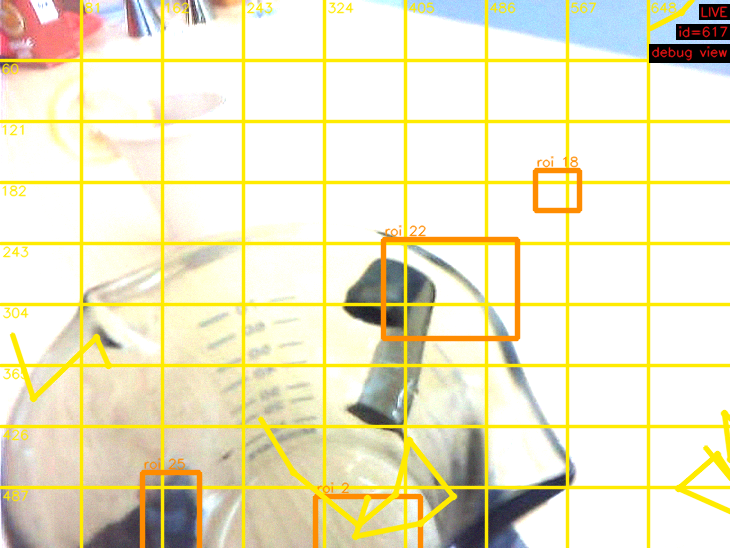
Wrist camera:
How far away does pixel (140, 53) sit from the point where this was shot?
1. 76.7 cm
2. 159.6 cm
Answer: 1.
